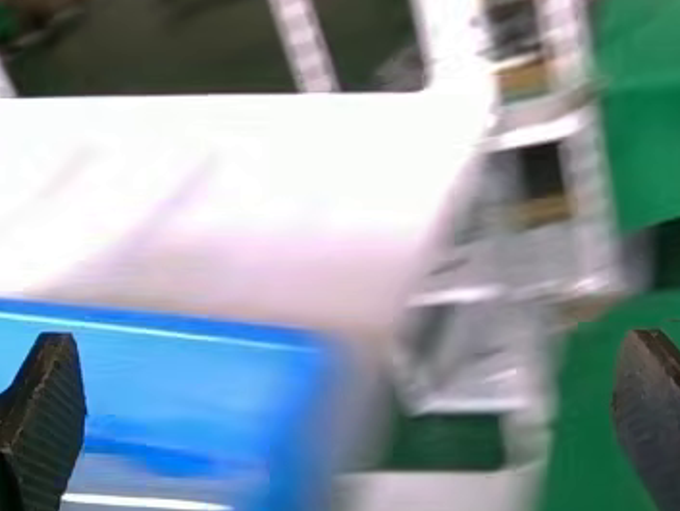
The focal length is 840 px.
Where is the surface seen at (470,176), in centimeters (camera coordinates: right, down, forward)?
(8.7, -5.2, 57.5)

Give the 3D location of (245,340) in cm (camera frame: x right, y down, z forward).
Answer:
(-4.0, 3.5, 34.4)

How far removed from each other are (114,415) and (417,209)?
230 mm

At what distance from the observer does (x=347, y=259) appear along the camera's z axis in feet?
1.650

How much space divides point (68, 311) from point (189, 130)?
1.084 ft

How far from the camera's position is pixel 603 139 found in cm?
135.5

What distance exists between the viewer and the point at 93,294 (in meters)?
0.531

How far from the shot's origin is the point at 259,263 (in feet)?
1.706

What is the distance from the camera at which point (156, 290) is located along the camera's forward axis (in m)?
0.521

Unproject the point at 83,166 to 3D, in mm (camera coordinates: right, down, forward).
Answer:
(-206, -71, 665)

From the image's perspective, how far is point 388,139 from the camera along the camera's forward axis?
0.613m

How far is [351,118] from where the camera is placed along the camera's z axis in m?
0.650

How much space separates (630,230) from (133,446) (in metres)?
1.168

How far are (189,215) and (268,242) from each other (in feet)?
0.250

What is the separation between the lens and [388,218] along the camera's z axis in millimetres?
532

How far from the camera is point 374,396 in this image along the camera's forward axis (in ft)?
1.317
